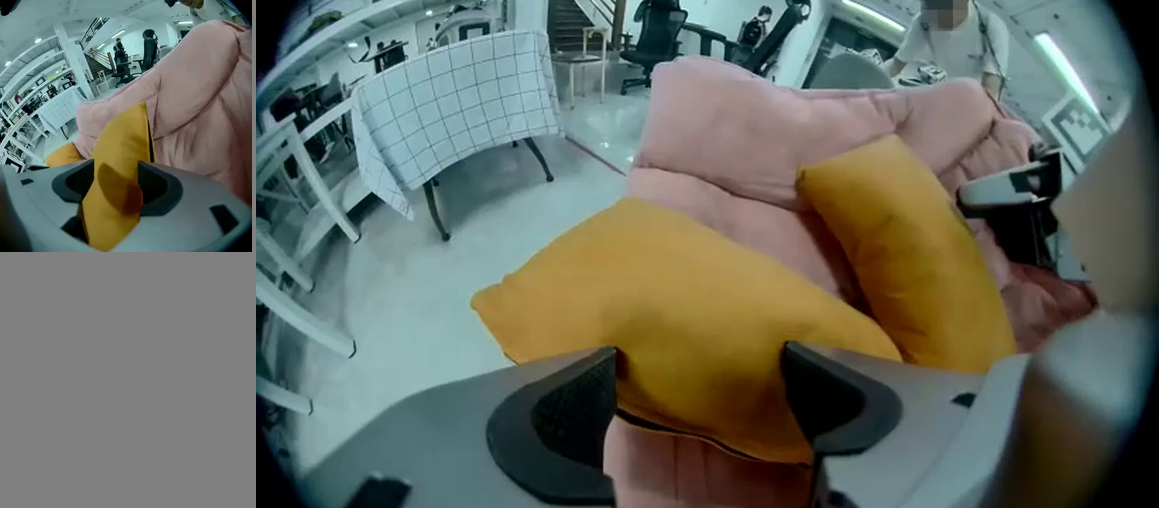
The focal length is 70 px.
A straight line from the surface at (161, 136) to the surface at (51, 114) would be 118.8 centimetres long.
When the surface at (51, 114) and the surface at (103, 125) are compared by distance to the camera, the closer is the surface at (103, 125).
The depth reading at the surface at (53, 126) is 75.9 centimetres.
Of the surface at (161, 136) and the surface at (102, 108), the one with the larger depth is the surface at (102, 108).
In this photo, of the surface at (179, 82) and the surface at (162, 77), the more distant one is the surface at (162, 77).
